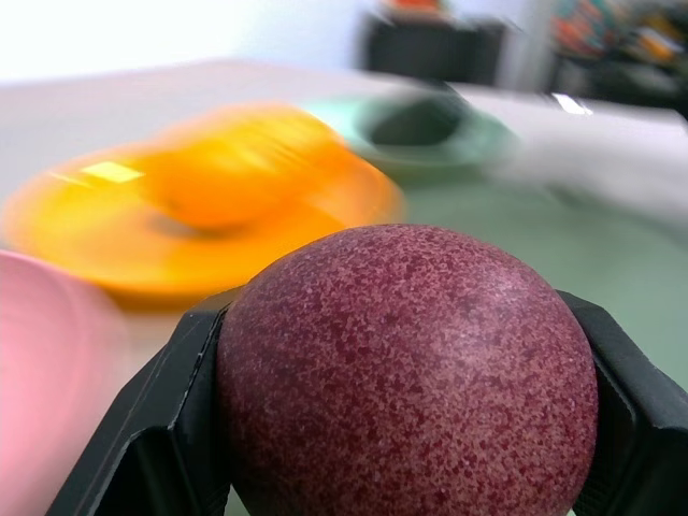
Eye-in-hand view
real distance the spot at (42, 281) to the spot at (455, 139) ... 12.1 inches.
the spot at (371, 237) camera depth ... 2.9 inches.
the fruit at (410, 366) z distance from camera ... 2.3 inches.
